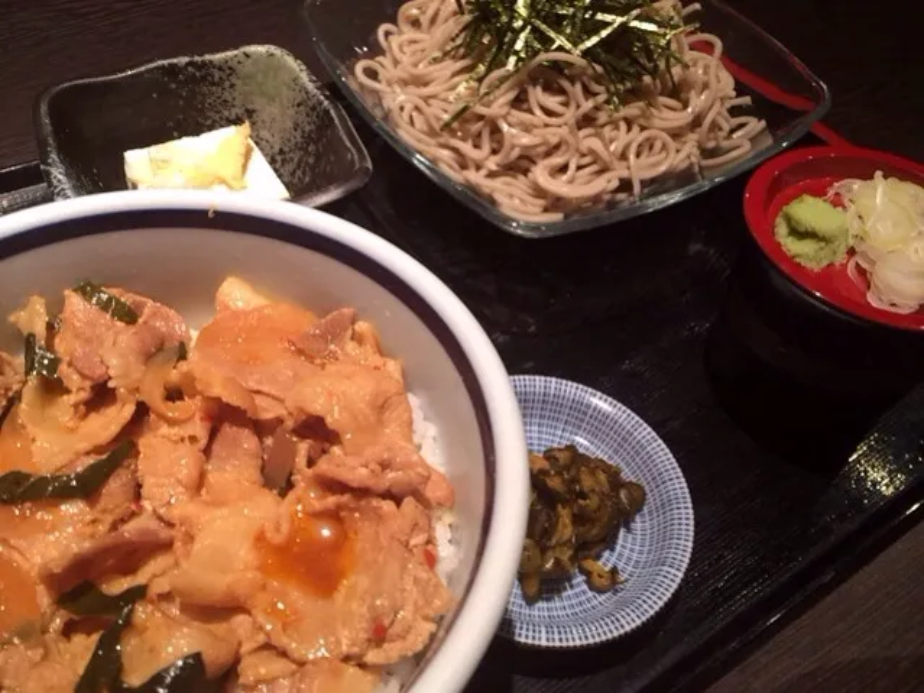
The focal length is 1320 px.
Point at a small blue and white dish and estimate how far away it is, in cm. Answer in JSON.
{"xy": [634, 546], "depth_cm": 44.6}
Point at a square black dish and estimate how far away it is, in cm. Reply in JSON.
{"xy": [200, 109], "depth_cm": 55.0}
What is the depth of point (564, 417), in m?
0.474
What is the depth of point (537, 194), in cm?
54.3
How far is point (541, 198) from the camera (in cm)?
54.0
